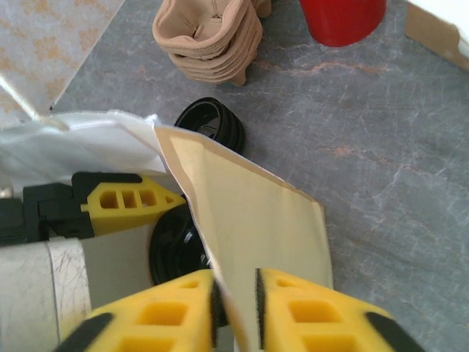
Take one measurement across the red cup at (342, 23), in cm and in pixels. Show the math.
Actual span ~ 8.0 cm
Edge pixels: (307, 23), (378, 23)
Apparent span = 378 - 307 = 71 px
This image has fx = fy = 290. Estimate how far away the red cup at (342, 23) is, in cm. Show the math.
Distance from the camera = focal length * actual span / apparent span = 290 * 8.0 / 71 = 32.7 cm
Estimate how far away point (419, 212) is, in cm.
27.8
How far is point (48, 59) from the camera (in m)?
0.631
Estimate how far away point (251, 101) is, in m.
0.391
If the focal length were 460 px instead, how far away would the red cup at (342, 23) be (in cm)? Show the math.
Distance from the camera = focal length * actual span / apparent span = 460 * 8.0 / 71 = 51.8 cm
